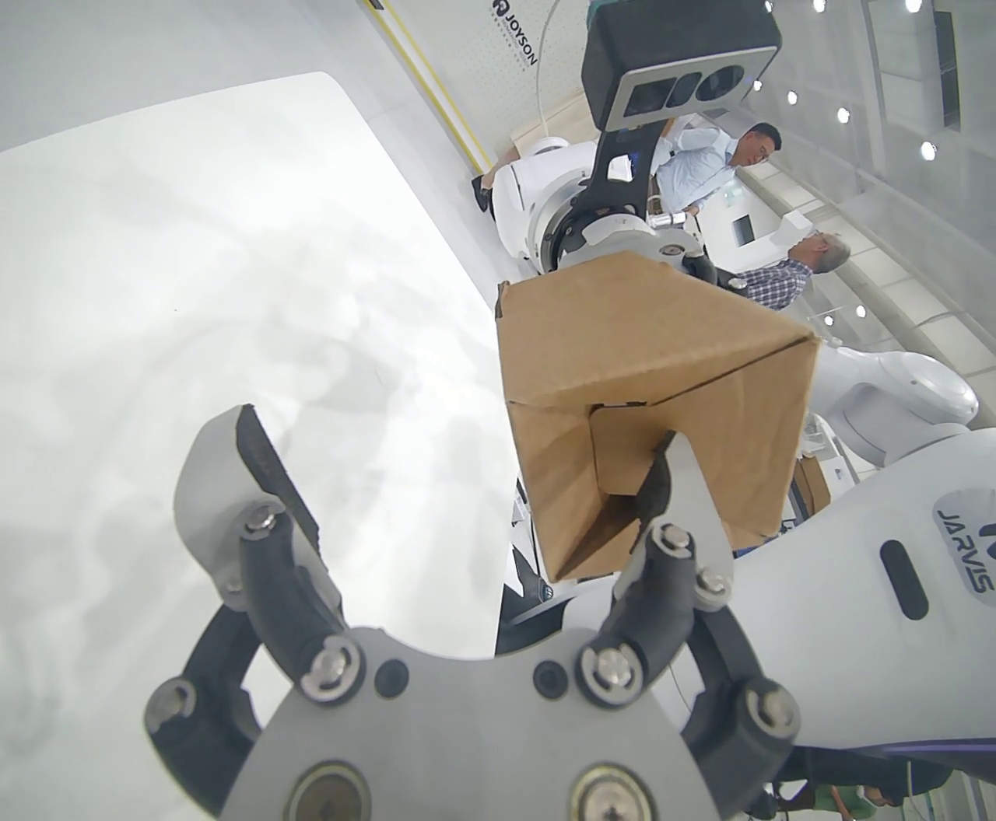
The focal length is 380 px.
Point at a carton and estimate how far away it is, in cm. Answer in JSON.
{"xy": [654, 348], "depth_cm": 10.1}
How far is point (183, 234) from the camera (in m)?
0.274
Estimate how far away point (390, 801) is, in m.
0.044
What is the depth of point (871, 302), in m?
3.772
